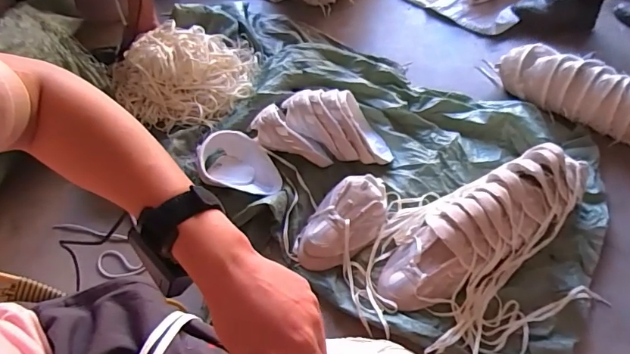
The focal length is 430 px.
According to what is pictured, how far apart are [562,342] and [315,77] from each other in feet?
2.79

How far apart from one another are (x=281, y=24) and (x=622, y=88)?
985 mm

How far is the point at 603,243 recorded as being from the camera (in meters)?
1.03

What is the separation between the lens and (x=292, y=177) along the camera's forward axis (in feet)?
3.56

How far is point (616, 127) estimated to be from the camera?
1172 millimetres

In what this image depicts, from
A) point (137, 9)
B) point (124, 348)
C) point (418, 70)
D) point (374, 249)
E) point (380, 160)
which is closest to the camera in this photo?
point (124, 348)

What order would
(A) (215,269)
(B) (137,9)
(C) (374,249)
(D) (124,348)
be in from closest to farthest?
(A) (215,269) → (D) (124,348) → (C) (374,249) → (B) (137,9)

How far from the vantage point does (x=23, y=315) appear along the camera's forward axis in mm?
474

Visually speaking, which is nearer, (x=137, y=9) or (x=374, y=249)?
(x=374, y=249)

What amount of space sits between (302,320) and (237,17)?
120.3cm

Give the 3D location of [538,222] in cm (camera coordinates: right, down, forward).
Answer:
(48.7, 9.8, 94.6)

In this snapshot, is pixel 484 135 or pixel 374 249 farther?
pixel 484 135

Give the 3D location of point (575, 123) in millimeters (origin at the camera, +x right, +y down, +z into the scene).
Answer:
(735, -151, 1226)

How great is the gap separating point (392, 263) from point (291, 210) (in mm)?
259

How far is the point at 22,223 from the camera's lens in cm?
100.9

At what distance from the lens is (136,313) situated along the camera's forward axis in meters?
0.47

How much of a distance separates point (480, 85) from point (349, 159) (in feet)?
1.73

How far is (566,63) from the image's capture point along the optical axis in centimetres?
116.5

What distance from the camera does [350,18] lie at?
1493mm

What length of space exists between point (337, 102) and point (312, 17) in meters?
0.58

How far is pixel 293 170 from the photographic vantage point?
1094 millimetres

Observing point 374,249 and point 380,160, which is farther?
point 380,160

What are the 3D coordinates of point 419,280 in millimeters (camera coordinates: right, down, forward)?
(222, 221, 929)
